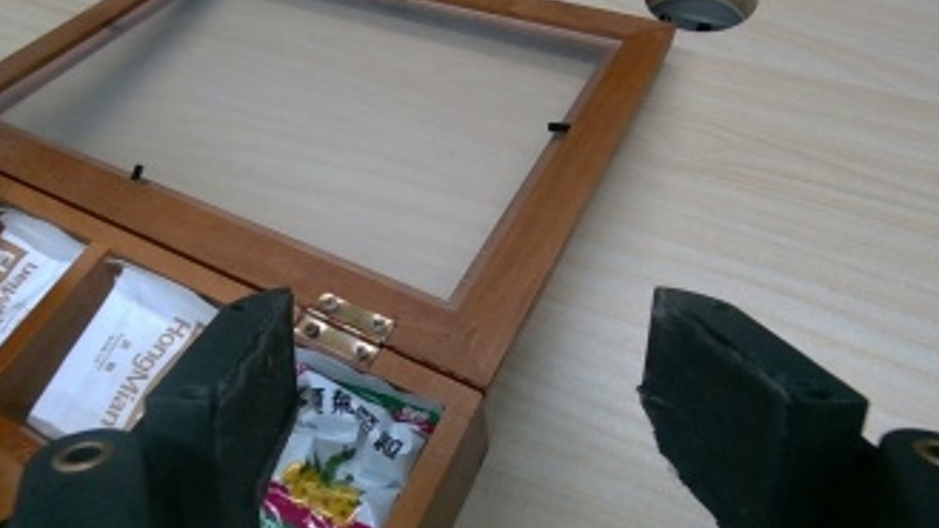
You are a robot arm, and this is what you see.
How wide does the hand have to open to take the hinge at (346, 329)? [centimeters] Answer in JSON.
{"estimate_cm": 1.5}
